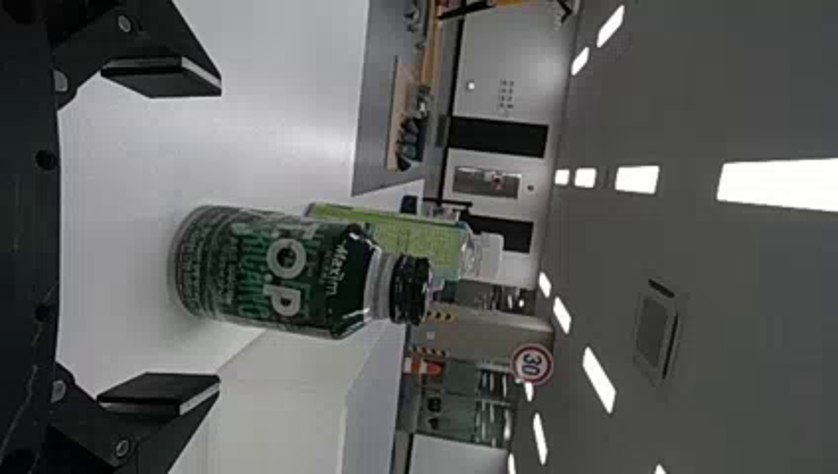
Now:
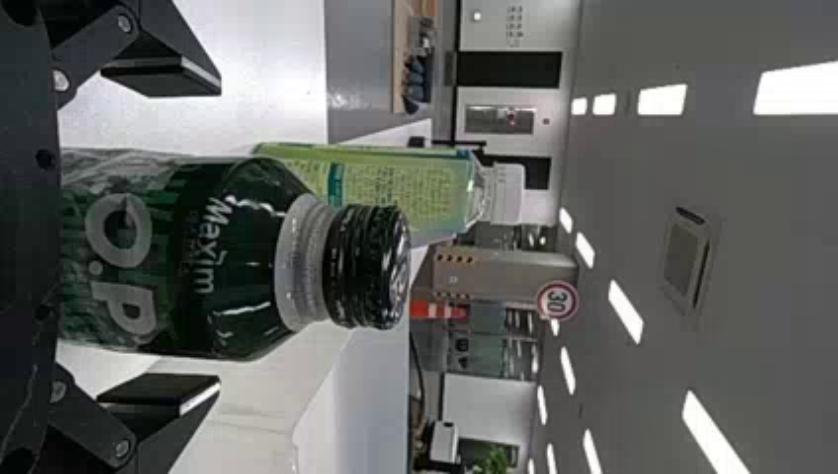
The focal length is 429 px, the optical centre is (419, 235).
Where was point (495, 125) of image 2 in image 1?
[481, 187]
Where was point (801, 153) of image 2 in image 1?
[758, 238]
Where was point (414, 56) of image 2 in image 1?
[410, 117]
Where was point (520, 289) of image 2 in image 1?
[496, 350]
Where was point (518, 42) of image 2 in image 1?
[508, 113]
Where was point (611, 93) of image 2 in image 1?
[592, 168]
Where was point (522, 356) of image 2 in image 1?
[495, 421]
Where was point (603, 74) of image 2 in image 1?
[585, 149]
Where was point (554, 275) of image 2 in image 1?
[530, 338]
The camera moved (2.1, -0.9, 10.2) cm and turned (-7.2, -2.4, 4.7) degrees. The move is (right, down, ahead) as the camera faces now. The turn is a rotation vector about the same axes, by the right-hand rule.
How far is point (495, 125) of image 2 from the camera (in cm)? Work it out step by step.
Same point in image 1: (481, 187)
Lens distortion: small
Without the rotation = (481, 187) rotated by (7.2, 2.4, -4.7) degrees = (495, 125)
Parallax in x = 495 − 495 = 0 px, too small to triangulate
Depth by eye ≈ 1086.8 cm
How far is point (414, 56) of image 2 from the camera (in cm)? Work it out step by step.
Same point in image 1: (410, 117)
Lens distortion: small
Without the rotation = (410, 117) rotated by (7.2, 2.4, -4.7) degrees = (416, 57)
Parallax in x = 416 − 414 = 2 px, too small to triangulate
Depth by eye ≈ 490.2 cm
